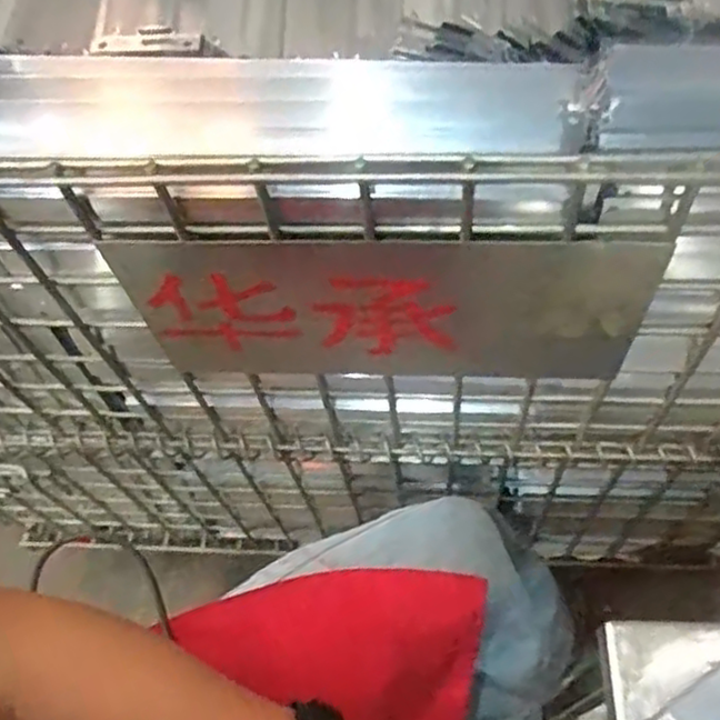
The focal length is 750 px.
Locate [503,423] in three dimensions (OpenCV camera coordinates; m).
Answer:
(0.115, 0.051, 0.598)

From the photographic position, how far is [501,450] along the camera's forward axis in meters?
0.629

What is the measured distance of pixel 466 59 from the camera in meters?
0.406

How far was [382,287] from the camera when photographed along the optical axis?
42.7cm

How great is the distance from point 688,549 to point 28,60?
83.0 centimetres

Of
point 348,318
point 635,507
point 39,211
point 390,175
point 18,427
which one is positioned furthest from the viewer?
point 635,507

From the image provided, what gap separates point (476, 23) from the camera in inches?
15.65

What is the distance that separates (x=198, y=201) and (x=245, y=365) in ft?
0.520

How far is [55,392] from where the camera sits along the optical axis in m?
0.635

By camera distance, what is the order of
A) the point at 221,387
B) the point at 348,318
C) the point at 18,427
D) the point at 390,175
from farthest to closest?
1. the point at 18,427
2. the point at 221,387
3. the point at 348,318
4. the point at 390,175

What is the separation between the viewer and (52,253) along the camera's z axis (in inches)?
17.84

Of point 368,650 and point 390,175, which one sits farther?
point 368,650

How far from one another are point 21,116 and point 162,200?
3.57 inches

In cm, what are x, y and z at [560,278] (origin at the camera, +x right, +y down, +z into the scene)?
(10.8, -4.4, 40.2)

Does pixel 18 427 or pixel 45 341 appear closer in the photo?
pixel 45 341

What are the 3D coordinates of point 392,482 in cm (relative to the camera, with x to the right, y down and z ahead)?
(3.2, 12.1, 73.9)

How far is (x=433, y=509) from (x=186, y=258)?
0.308 m

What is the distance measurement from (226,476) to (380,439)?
0.641 feet

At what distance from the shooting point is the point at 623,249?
1.252ft

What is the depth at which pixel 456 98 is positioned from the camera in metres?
0.419

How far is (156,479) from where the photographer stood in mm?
778

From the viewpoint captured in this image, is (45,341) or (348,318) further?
(45,341)

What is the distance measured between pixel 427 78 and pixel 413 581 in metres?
0.342
